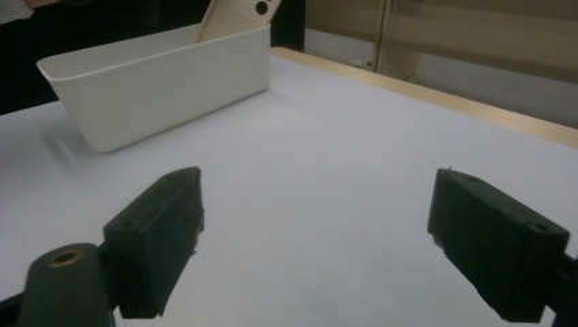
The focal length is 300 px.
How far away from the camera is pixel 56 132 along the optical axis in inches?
14.87

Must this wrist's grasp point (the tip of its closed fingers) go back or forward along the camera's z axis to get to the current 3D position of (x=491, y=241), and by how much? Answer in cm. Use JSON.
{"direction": "back", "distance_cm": 3.8}

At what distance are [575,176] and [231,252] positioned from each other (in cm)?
32.5

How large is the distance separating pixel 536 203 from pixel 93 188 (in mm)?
411

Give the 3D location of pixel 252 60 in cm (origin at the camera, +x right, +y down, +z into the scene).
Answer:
(-4.9, -14.1, 40.5)

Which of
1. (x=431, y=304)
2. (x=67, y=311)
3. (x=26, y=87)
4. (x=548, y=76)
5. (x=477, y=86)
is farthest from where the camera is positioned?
(x=477, y=86)

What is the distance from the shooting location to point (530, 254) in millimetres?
65

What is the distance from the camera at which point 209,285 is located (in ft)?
0.686

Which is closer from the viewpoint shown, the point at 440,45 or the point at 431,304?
the point at 431,304

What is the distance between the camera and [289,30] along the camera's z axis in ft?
4.123

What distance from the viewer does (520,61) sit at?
1.306m

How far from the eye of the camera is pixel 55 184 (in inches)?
11.83

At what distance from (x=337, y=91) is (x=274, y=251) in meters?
0.292

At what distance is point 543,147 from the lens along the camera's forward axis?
0.317 meters

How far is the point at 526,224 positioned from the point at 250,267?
0.608 feet

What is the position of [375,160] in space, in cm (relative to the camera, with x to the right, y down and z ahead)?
(9.2, -0.4, 31.4)

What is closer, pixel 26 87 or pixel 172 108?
pixel 172 108

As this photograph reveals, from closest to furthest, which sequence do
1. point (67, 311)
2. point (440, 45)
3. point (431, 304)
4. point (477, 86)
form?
point (67, 311)
point (431, 304)
point (440, 45)
point (477, 86)

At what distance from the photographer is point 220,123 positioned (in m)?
0.384

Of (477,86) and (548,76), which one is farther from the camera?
(477,86)

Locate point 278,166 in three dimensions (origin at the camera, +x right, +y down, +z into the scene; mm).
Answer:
(-10, 4, 311)

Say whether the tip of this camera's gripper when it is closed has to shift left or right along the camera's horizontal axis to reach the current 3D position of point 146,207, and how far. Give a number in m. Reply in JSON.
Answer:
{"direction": "left", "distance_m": 0.042}

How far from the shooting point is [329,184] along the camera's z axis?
0.940ft

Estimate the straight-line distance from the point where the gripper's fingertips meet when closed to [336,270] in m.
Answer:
0.127

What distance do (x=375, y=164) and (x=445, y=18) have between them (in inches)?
56.89

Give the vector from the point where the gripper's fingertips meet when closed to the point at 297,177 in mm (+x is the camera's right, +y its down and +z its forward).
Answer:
(0, 8, 184)

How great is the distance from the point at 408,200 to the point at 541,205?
0.365 ft
